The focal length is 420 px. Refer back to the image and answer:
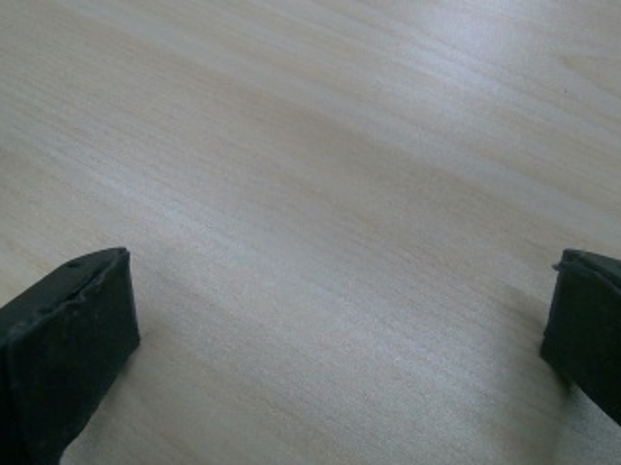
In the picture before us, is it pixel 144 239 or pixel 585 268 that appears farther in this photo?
pixel 144 239

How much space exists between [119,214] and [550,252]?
0.12 m

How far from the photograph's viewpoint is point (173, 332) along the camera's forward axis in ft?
0.32

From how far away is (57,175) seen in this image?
117mm

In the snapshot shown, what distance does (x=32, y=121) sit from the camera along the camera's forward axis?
4.95 inches

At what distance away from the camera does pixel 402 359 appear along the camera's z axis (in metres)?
0.10

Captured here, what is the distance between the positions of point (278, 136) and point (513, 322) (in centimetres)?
8.0

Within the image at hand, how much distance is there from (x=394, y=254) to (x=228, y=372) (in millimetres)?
50

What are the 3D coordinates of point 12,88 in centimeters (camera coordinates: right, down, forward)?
(-9.5, -4.6, 13.2)

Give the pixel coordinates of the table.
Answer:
(326, 146)

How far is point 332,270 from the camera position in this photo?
107mm

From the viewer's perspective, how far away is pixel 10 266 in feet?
0.34

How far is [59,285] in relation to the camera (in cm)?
6.7

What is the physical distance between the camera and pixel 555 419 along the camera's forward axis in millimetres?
93

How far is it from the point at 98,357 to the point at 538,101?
141 millimetres

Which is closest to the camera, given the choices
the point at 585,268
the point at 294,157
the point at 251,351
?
the point at 585,268

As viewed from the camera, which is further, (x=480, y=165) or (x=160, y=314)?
(x=480, y=165)

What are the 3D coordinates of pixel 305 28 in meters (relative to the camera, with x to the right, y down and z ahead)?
(-0.002, -0.072, 0.147)
